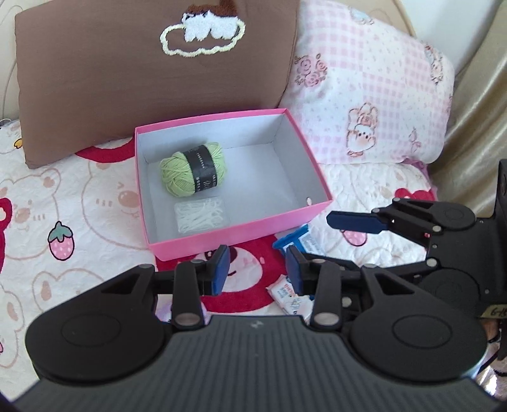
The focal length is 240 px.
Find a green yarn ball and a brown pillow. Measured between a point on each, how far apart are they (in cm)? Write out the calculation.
Green yarn ball: pixel (187, 169), depth: about 37.0 cm
Brown pillow: pixel (126, 72), depth: about 34.0 cm
Difference in the image plane: about 21.8 cm
Depth difference = 37.0 - 34.0 = 3.0 cm
Total distance = sqrt(difference in the image plane^2 + depth difference^2) = sqrt(21.8^2 + 3.0^2) = 22.0 cm
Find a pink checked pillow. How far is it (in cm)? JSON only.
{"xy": [373, 94], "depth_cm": 47.7}
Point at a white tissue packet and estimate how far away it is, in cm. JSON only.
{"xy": [286, 297], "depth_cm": 35.8}
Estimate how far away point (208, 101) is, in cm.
43.5
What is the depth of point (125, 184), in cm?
40.8
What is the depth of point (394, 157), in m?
0.581
